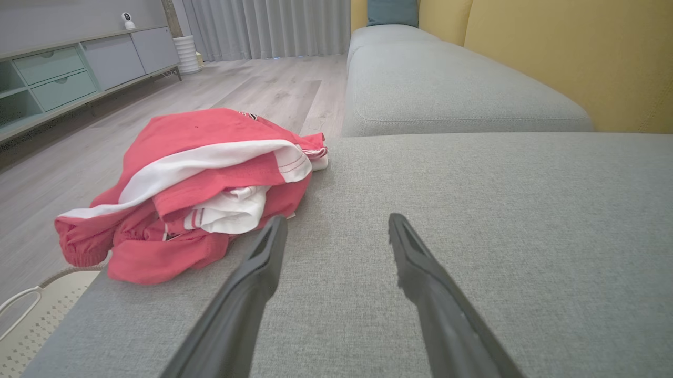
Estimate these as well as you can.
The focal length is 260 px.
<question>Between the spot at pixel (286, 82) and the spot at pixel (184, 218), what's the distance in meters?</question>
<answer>2.312 m.</answer>
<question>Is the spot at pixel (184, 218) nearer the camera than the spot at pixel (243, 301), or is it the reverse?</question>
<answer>The spot at pixel (243, 301).</answer>
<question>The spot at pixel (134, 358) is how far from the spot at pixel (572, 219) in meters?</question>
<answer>0.361 m.</answer>
